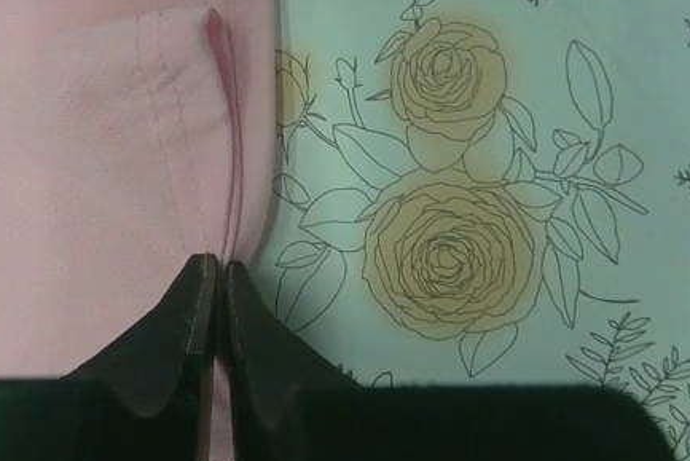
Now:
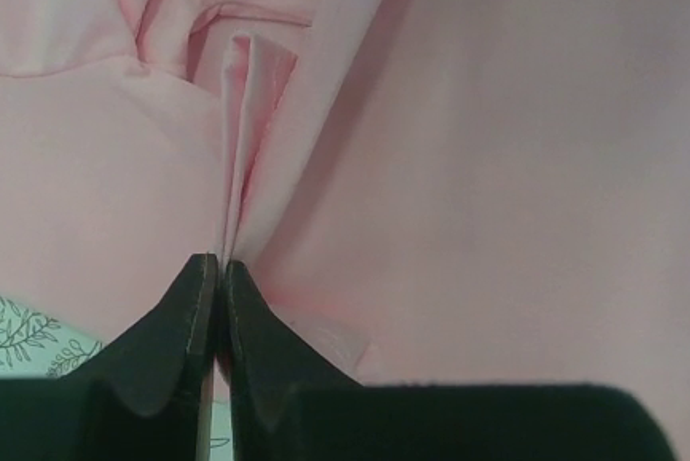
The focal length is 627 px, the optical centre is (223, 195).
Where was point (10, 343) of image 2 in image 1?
out of view
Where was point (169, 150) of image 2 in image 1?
out of view
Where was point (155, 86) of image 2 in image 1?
out of view
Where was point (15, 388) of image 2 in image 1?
on the gripper
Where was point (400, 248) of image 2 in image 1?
out of view
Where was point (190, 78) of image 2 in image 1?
out of view
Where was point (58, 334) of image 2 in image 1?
out of view
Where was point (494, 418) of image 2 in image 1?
on the gripper
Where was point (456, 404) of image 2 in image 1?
on the gripper
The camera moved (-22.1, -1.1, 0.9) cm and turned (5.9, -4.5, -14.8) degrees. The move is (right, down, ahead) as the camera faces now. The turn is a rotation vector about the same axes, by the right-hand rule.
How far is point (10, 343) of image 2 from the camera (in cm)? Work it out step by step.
Match in image 1: out of view, so can't triangulate
Depth ~ 23.1 cm
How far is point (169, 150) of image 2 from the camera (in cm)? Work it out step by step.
Match in image 1: out of view, so can't triangulate
Depth ~ 21.3 cm
